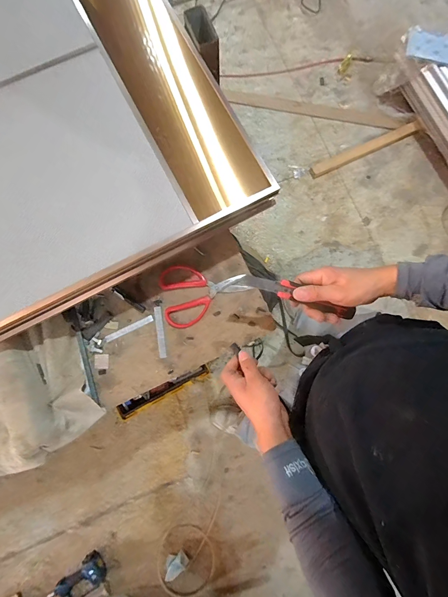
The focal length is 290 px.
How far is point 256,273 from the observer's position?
145.5cm

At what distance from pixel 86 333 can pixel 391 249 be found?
1.570 metres

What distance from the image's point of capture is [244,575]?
4.403ft

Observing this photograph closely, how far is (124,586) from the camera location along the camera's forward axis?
1.291 metres

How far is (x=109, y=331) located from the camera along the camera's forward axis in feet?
1.930

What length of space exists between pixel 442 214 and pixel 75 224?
6.034 feet

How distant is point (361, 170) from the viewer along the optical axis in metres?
1.651

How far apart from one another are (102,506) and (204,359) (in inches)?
48.39

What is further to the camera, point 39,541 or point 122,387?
point 39,541

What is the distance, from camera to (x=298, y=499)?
0.393 m

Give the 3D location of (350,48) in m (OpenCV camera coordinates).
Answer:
(0.827, -1.630, 1.896)

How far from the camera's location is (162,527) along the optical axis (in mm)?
1354

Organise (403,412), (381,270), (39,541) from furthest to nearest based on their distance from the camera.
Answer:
(39,541) > (381,270) > (403,412)

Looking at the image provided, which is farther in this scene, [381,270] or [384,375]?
[381,270]

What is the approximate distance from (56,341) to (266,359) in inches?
41.91

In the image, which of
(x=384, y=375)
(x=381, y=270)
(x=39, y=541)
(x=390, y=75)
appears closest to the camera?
(x=384, y=375)

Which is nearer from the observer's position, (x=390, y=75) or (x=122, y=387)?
(x=122, y=387)

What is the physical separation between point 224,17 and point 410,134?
1.424m

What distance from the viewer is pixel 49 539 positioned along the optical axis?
4.375 ft

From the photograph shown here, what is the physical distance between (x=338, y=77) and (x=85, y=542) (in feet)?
9.332

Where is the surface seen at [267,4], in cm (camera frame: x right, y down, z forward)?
(28.6, -192.7, 190.4)

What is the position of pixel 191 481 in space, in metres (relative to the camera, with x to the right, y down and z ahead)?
(-0.154, 0.859, 1.365)

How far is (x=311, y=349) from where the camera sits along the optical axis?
57.1 cm
